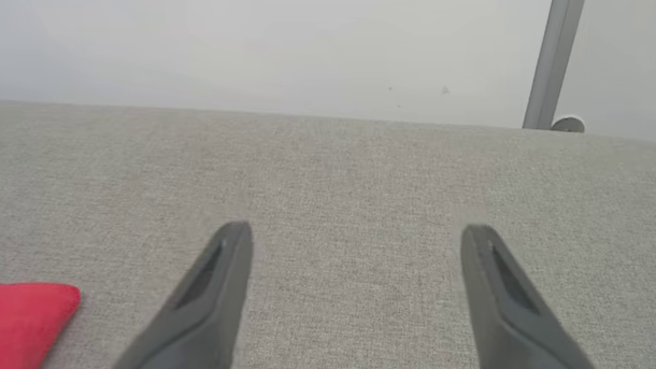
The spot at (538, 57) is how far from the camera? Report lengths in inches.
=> about 23 inches
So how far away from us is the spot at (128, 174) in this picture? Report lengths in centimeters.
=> about 37 centimeters
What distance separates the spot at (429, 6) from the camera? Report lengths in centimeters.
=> about 57 centimeters
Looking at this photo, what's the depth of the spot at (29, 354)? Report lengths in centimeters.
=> about 24 centimeters
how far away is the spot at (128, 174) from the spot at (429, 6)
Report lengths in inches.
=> about 14 inches
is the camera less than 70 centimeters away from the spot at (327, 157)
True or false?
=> true
